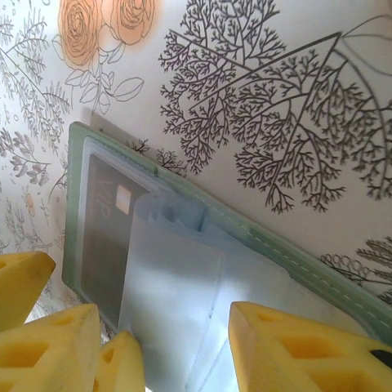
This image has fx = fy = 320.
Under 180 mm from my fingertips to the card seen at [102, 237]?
yes
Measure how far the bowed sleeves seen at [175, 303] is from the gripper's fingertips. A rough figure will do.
0.02 m
